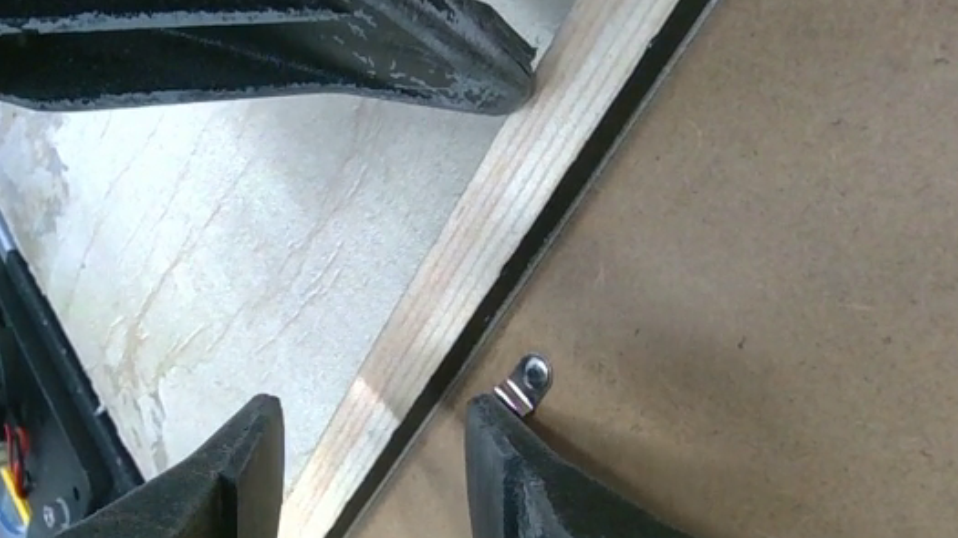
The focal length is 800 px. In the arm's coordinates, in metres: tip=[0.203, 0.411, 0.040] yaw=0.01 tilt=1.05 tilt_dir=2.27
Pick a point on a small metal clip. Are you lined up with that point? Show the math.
Small metal clip: pixel (520, 391)
Going straight down, the gripper lands at: (412, 403)
Error right in the picture ≈ 0.020 m
Error up in the picture ≈ 0.005 m
Picture right, in the arm's axes = (cos(yaw), sin(yaw)) = (cos(0.01), sin(0.01)) = (1.000, 0.010)
Picture up, in the arm's axes = (-sin(yaw), cos(yaw)) = (-0.010, 1.000)
Move = error right * picture right + error up * picture up = 0.020 * (1.000, 0.010) + 0.005 * (-0.010, 1.000) = (0.020, 0.005) m
Goal = tip + move = (0.203, 0.411) + (0.020, 0.005) = (0.223, 0.416) m
Length of the move = sqrt(0.020^2 + 0.005^2) = 0.021 m
Lined up (within 0.02 m)? 0.021 >= 0.02, so no
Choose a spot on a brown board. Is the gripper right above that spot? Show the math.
Brown board: pixel (827, 307)
Going straight down, the gripper lands at: (412, 403)
Error right in the picture ≈ 0.070 m
Error up in the picture ≈ 0.025 m
Picture right, in the arm's axes = (cos(yaw), sin(yaw)) = (cos(0.01), sin(0.01)) = (1.000, 0.010)
Picture up, in the arm's axes = (-sin(yaw), cos(yaw)) = (-0.010, 1.000)
Move = error right * picture right + error up * picture up = 0.070 * (1.000, 0.010) + 0.025 * (-0.010, 1.000) = (0.070, 0.026) m
Goal = tip + move = (0.203, 0.411) + (0.070, 0.026) = (0.273, 0.437) m
Length of the move = sqrt(0.070^2 + 0.026^2) = 0.075 m
Lined up (within 0.02 m)? 0.075 >= 0.02, so no
